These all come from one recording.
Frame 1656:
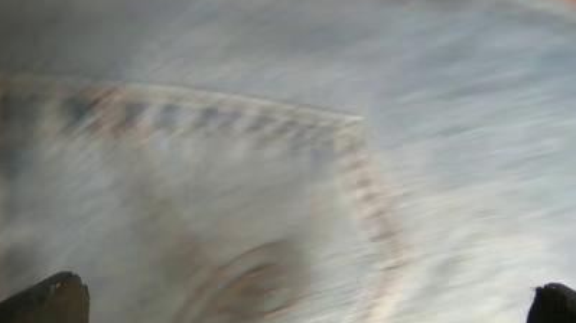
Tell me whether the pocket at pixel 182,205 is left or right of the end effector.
left
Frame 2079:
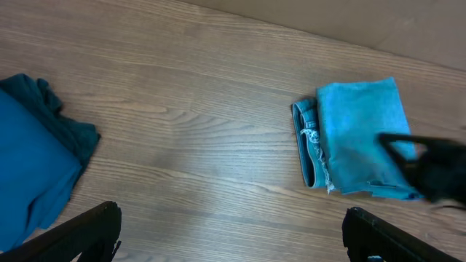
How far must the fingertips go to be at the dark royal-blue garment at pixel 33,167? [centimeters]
37.6 centimetres
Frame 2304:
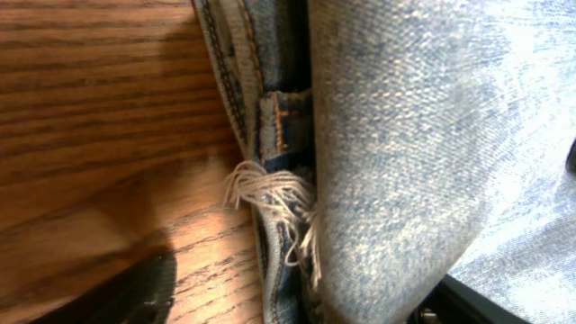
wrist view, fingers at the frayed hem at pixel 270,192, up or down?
up
